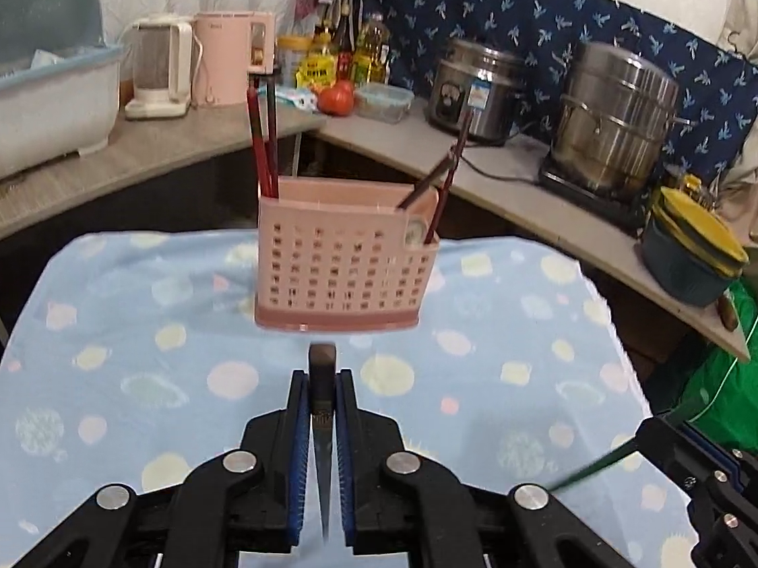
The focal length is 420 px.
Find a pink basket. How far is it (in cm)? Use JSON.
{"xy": [345, 260], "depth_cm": 39.9}
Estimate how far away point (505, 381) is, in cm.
40.6
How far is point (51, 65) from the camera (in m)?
0.461
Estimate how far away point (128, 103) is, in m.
0.864
